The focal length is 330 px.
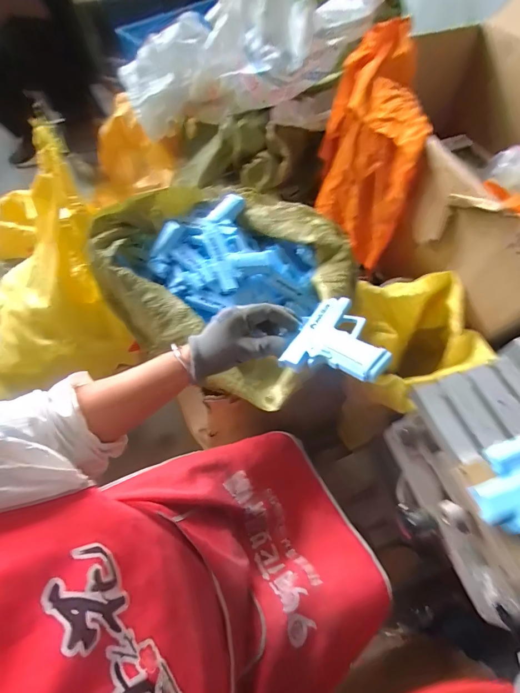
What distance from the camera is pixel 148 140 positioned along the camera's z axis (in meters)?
1.279

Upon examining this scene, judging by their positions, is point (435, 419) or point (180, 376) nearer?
point (435, 419)

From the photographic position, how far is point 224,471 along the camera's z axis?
590mm

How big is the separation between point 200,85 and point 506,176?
913 millimetres

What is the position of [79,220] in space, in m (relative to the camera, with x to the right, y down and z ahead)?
(-0.358, -0.250, 0.665)

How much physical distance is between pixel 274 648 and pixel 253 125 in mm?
1206

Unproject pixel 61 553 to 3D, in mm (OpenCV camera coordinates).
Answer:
(-131, 137, 222)

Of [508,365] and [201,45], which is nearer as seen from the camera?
[508,365]

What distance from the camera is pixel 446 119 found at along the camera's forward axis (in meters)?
0.935

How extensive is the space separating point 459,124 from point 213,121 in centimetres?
78.0

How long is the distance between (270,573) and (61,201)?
84.7 centimetres

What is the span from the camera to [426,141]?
0.648m

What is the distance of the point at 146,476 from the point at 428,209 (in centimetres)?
74.6

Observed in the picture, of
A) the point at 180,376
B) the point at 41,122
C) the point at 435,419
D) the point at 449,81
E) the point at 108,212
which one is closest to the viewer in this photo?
the point at 435,419

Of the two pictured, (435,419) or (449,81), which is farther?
(449,81)

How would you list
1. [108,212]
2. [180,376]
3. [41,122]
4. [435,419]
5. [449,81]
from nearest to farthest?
[435,419] < [180,376] < [108,212] < [41,122] < [449,81]

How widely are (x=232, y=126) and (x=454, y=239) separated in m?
0.741

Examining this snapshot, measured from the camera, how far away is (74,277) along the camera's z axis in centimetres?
71.6

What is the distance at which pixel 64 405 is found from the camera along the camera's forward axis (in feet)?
1.200

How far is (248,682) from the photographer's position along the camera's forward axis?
419mm

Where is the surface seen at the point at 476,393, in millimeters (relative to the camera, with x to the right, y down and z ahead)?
(226, 49, 350)

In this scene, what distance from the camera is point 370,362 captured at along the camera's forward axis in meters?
0.340

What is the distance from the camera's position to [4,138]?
1.699 meters
